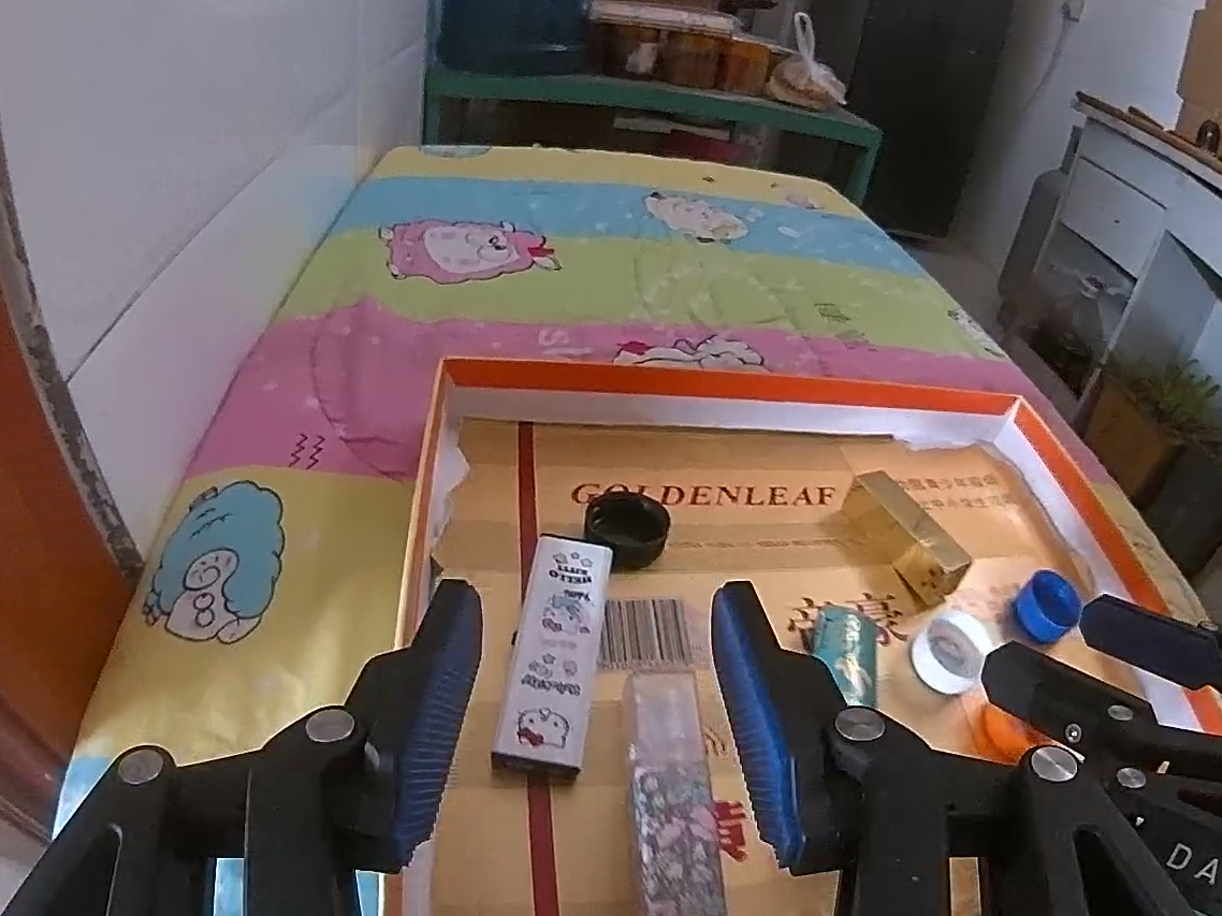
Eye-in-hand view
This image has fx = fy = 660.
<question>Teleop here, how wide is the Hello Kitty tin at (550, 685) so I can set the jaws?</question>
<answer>25 millimetres or so.</answer>
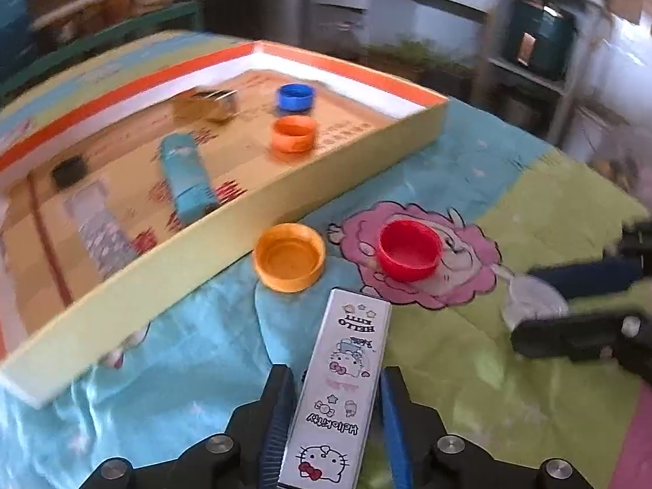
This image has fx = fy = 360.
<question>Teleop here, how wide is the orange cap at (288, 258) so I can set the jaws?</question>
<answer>31 millimetres or so.</answer>
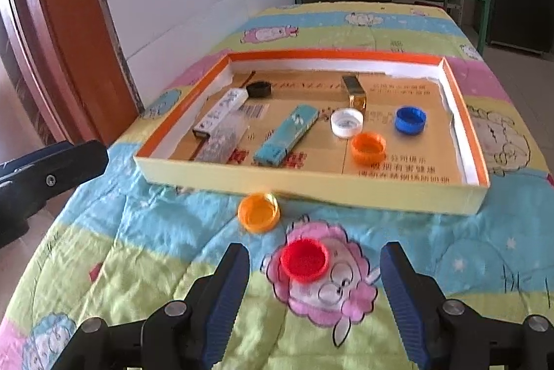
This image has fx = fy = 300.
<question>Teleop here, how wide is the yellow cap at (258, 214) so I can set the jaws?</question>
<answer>32 millimetres or so.</answer>
